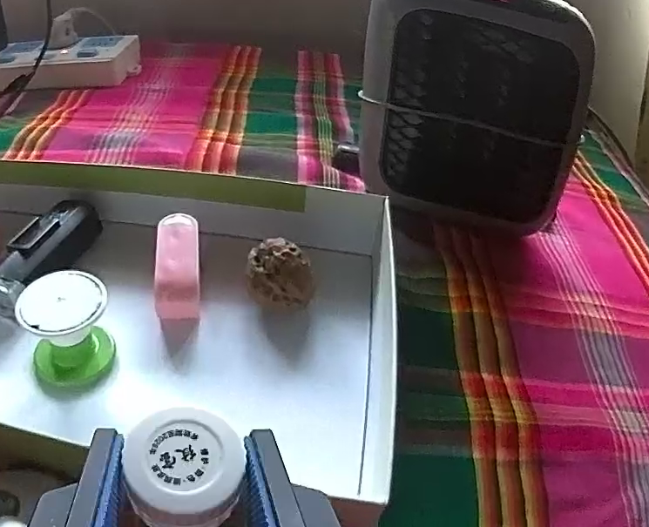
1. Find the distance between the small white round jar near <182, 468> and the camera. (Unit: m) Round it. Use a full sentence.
The small white round jar near <182, 468> lies at roughly 0.10m from the camera.
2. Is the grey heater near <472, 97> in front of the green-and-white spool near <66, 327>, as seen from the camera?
No
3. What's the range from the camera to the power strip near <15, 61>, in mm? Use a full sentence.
From where the picture was taken, the power strip near <15, 61> is about 395mm away.
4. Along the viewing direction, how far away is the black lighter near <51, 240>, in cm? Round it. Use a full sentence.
The black lighter near <51, 240> is at a depth of 21cm.
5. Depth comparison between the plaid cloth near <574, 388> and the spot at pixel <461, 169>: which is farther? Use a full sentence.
Of the plaid cloth near <574, 388> and the spot at pixel <461, 169>, the one sitting further away is the spot at pixel <461, 169>.
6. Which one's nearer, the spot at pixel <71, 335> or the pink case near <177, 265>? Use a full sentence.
Looking at the spot at pixel <71, 335> and the pink case near <177, 265>, what sits nearer the lens is the spot at pixel <71, 335>.
